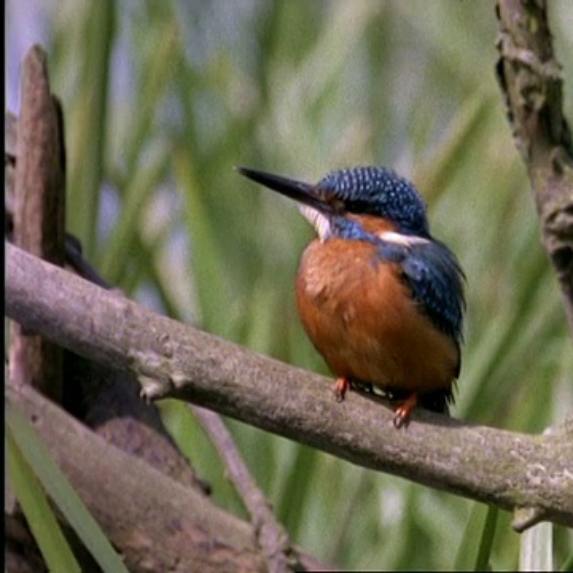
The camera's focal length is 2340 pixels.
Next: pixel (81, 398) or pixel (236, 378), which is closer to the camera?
Pixel (236, 378).
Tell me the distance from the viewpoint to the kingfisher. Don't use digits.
Thirty-three inches.
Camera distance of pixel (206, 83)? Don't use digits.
Forty-five inches.
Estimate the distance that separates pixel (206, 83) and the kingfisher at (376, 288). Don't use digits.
Thirteen inches.
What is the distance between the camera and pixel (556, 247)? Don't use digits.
Thirty inches.
